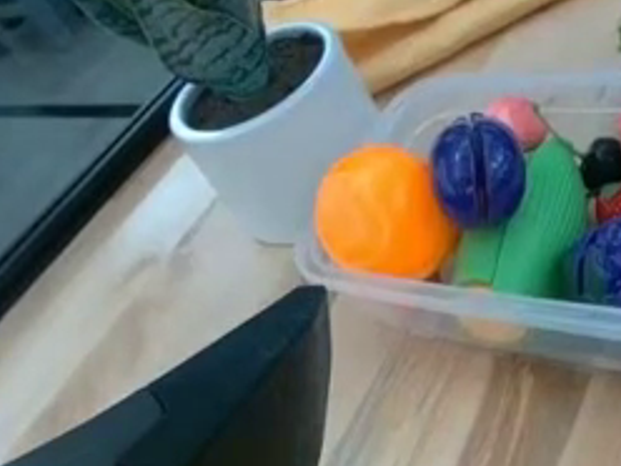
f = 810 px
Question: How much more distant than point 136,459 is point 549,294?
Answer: 21.4cm.

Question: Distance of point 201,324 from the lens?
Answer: 41.8cm.

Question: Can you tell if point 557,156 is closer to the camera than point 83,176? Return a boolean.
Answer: True

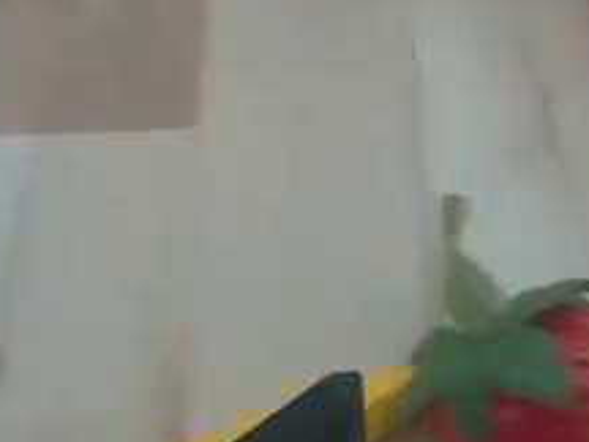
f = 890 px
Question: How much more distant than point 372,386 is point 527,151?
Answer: 3.3cm.

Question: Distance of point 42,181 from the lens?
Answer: 17.8cm.

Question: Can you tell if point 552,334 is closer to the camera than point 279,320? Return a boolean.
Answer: True

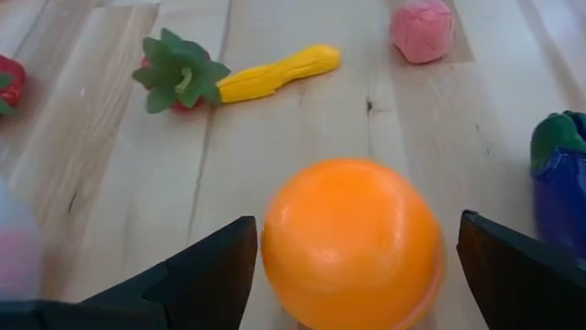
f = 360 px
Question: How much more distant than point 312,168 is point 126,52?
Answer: 10.8cm.

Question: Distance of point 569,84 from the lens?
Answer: 16.1cm.

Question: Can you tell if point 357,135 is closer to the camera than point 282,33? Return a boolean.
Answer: True

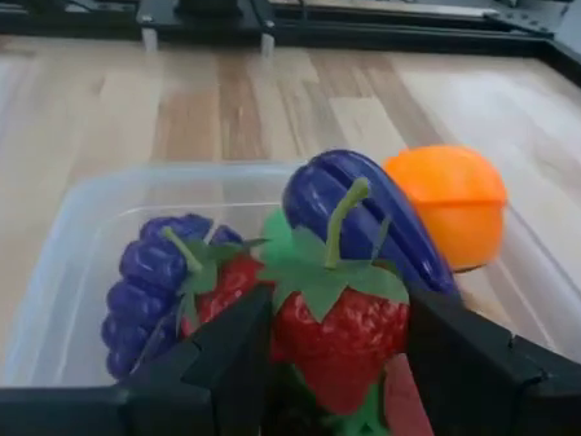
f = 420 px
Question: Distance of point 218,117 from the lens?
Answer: 30.8cm.

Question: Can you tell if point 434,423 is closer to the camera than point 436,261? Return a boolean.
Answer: True

